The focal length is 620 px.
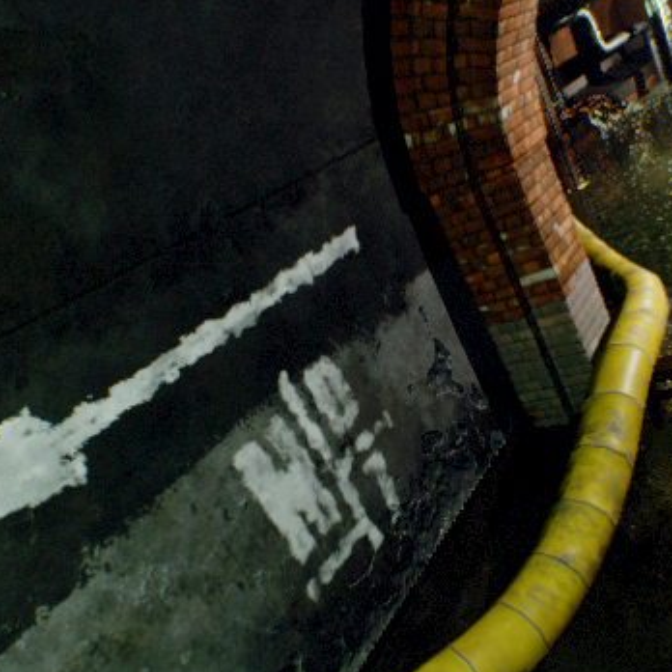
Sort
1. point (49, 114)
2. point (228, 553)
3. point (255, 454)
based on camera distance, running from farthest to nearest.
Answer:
1. point (255, 454)
2. point (228, 553)
3. point (49, 114)

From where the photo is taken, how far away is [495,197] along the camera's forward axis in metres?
4.61

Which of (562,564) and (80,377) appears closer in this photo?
(80,377)

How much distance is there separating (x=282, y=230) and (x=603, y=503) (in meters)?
2.61

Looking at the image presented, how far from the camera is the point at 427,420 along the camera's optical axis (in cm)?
432

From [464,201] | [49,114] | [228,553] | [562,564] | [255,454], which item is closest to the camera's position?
[49,114]

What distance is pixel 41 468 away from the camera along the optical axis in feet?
8.26

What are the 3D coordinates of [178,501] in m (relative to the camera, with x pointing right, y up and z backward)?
(-0.73, -0.79, -2.90)

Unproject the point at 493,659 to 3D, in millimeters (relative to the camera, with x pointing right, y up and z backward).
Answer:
(866, -1779, -3123)

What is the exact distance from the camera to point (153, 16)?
280 cm

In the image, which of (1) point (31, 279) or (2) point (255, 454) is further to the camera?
(2) point (255, 454)

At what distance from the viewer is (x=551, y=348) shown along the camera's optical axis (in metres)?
4.91

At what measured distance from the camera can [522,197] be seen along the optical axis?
4.49 metres

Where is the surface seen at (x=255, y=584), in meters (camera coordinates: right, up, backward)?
(-0.41, -1.29, -3.09)

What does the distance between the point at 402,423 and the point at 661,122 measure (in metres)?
40.3

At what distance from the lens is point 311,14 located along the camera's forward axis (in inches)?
143

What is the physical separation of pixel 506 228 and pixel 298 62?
1928 mm

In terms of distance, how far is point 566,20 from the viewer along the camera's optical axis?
28879 mm

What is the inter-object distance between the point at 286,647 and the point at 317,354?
1.65 metres

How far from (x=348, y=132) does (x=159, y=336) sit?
1.93m

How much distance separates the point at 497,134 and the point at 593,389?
1.93m

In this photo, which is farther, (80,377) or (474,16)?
(474,16)

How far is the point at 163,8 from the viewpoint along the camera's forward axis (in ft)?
9.28
